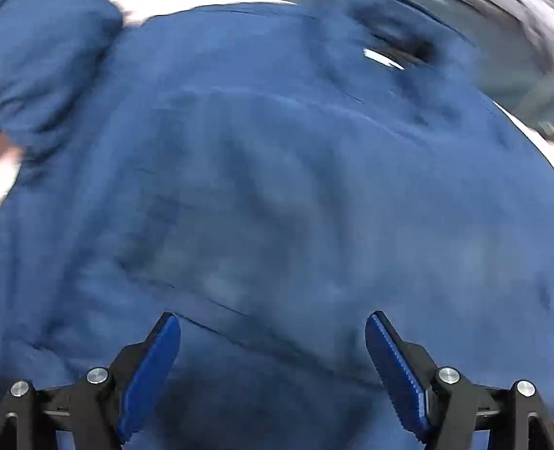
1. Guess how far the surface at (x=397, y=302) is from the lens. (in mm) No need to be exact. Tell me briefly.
151 millimeters, roughly.
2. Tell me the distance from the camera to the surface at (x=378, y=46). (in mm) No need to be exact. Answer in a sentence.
I'd estimate 232 millimeters.
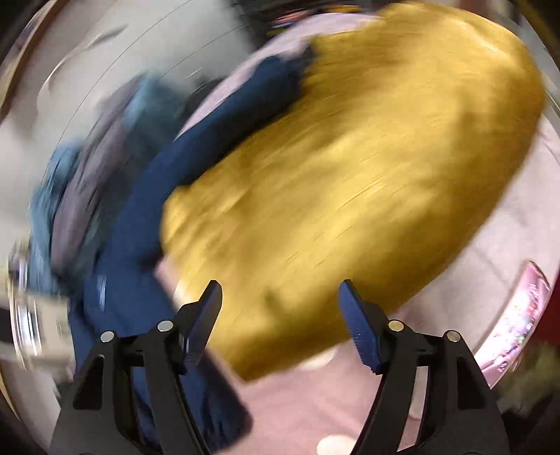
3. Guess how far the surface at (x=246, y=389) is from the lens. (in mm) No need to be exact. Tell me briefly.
225 millimeters, roughly.
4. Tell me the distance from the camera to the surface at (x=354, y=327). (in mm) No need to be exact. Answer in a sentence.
I'd estimate 89 millimeters.
